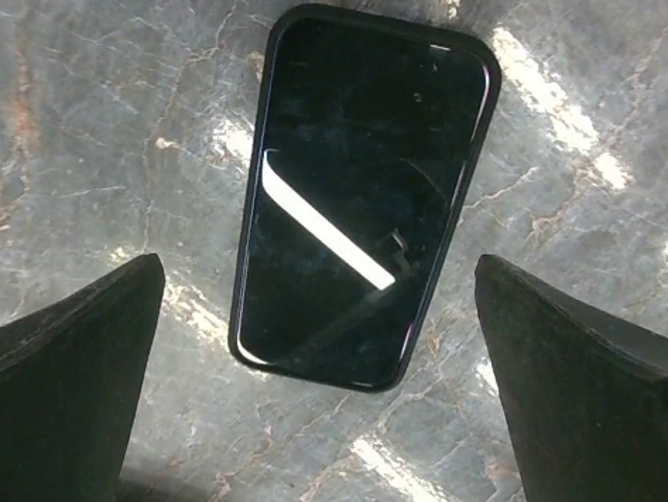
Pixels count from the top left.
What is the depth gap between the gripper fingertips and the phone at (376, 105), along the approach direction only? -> Around 57 millimetres forward.
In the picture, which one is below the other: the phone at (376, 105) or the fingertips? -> The fingertips appear below the phone at (376, 105) in the picture.
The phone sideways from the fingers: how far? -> Roughly 19 millimetres right for the phone.
